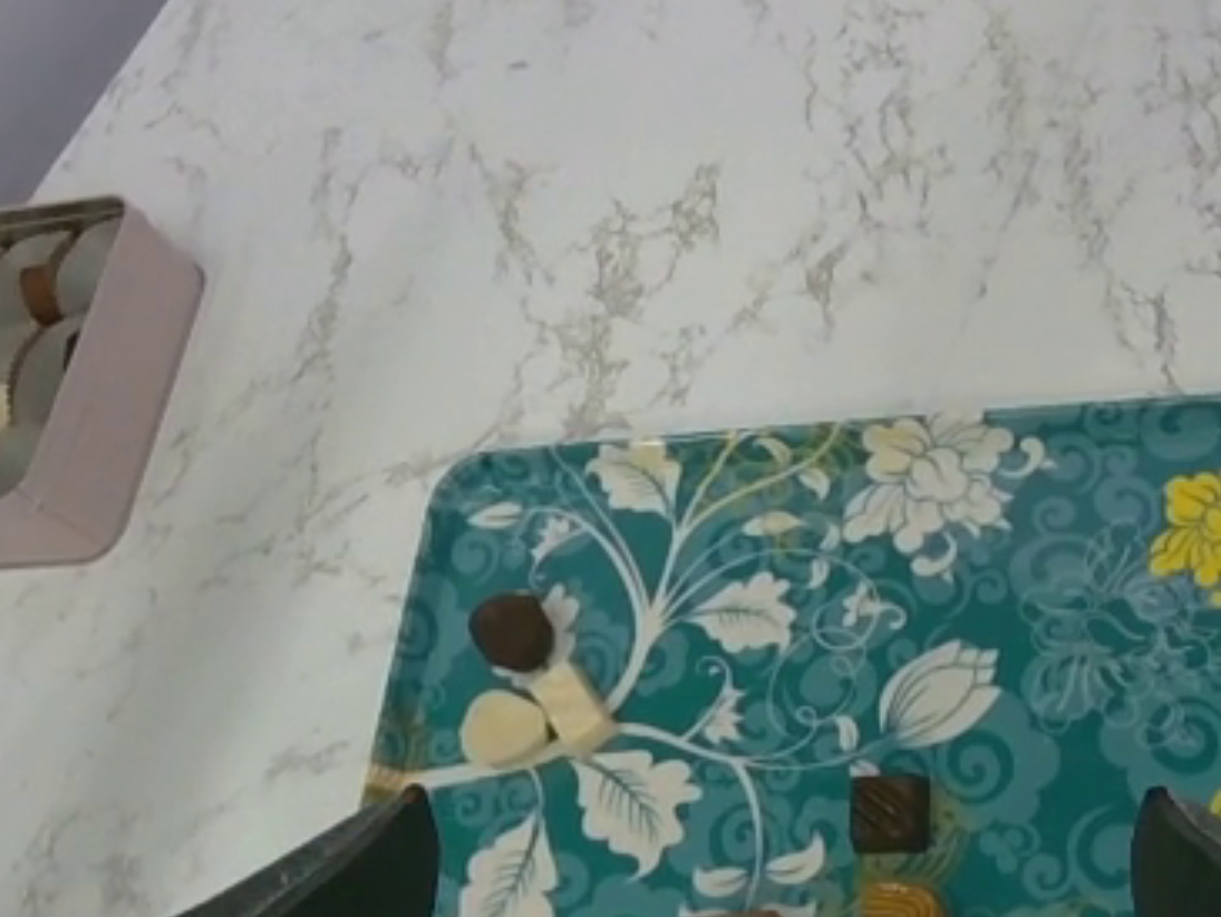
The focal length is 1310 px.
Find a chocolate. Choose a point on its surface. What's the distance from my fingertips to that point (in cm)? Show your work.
Where the fingertips would meet: pixel (776, 828), depth: about 14.9 cm
Chocolate: pixel (513, 634), depth: about 51.5 cm
Forward = object depth - fingertip depth = 51.5 - 14.9 = 36.6 cm
Right of the fingertips: about -10.8 cm
Down from the fingertips: about -2.5 cm
Straight-line distance = sqrt(forward^2 + right^2 + down^2) = sqrt(36.6^2 + (-10.8)^2 + (-2.5)^2) = 38.2 cm
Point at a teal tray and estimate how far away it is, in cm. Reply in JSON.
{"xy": [1062, 610], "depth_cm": 47.5}
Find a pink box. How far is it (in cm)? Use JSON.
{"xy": [68, 510], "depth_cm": 60.3}
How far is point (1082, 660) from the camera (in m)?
0.466
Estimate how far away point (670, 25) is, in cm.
67.1
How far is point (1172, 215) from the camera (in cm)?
53.8
